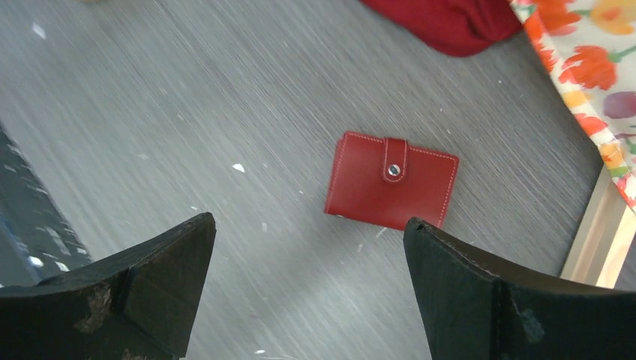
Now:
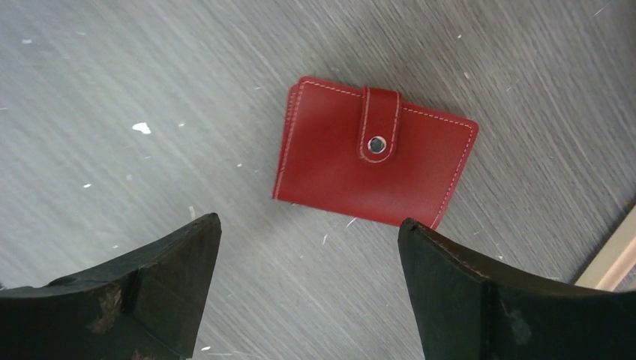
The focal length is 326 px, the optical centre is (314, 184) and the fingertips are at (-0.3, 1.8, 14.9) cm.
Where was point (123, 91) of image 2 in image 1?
[230, 144]
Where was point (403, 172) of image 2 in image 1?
[413, 189]
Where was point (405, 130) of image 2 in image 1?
[411, 162]
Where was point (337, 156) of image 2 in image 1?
[369, 179]
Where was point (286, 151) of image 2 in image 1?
[335, 176]
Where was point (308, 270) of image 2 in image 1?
[347, 274]
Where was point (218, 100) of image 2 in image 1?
[291, 150]
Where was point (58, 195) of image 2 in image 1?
[172, 215]
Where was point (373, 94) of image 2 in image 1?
[389, 140]
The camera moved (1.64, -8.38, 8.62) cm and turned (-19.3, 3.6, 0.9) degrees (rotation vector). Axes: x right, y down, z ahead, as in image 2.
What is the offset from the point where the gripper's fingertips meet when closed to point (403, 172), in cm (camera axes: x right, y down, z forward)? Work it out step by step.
In image 1: (413, 189)
Lens distortion: small
Corrected for the turn = (413, 189) rotated by (19.3, -3.6, -0.9) degrees = (395, 75)
Parallax in y = 75 - 172 = -97 px
Pixels from centre = 75 - 184 = -109 px
Depth = (focal length * move down - pixels from centre * move ahead) / parallax = (326 * (-8.38) - (-109) * 8.62) / (-97) = (-2731.88 - (-939.58)) / (-97) = -1792.3 / (-97) = 18.5 cm
Right of the camera = (x - centre x) * depth / focal length = (403 - 314) * 18.5 / 326 = 5.1 cm
Down from the camera = (y - centre y) * depth / focal length = (172 - 184) * 18.5 / 326 = -0.7 cm
From the fingertips = (right, down, depth) - fingertips = (5.1, -0.7, 18.5) - (-0.3, 1.8, 14.9) = (5.4, -2.5, 3.6) cm
Between the fingers? no
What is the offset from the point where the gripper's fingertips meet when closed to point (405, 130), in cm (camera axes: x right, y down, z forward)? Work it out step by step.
In image 1: (411, 162)
Lens distortion: small
Corrected for the turn = (411, 162) rotated by (19.3, -3.6, -0.9) degrees = (395, 44)
Parallax in y = 44 - 130 = -86 px
Pixels from centre = 44 - 184 = -140 px
Depth = (focal length * move down - pixels from centre * move ahead) / parallax = (326 * (-8.38) - (-140) * 8.62) / (-86) = (-2731.88 - (-1206.8)) / (-86) = -1525.08 / (-86) = 17.7 cm
Right of the camera = (x - centre x) * depth / focal length = (405 - 314) * 17.7 / 326 = 4.9 cm
Down from the camera = (y - centre y) * depth / focal length = (130 - 184) * 17.7 / 326 = -2.9 cm
From the fingertips = (right, down, depth) - fingertips = (4.9, -2.9, 17.7) - (-0.3, 1.8, 14.9) = (5.2, -4.7, 2.8) cm
Between the fingers? no
